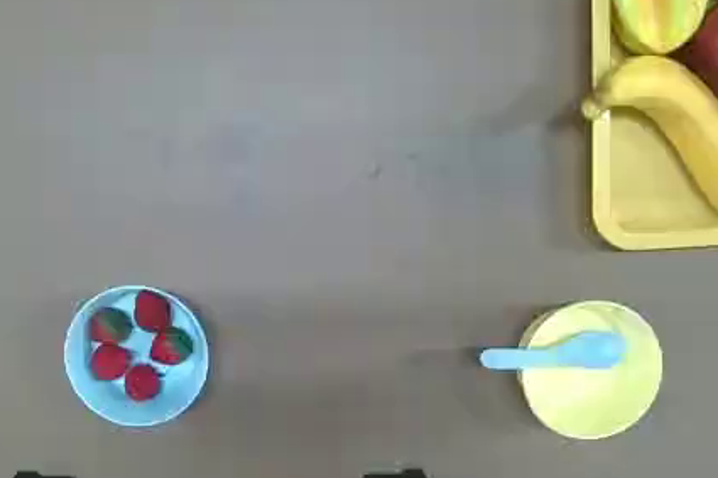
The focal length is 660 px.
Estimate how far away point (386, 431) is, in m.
0.598
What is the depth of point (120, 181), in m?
0.568
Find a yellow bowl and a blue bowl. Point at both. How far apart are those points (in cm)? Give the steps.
Yellow bowl: at (582, 402), depth ~ 57.6 cm
Blue bowl: at (108, 399), depth ~ 55.8 cm
Difference in the image plane ~ 41.4 cm
Depth difference = 57.6 - 55.8 = 1.8 cm
Straight-line distance = sqrt(difference in the image plane**2 + depth difference**2) = sqrt(41.4**2 + 1.8**2) = 41.4 cm
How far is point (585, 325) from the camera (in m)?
0.561
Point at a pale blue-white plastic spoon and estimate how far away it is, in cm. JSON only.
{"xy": [588, 348], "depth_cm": 56.4}
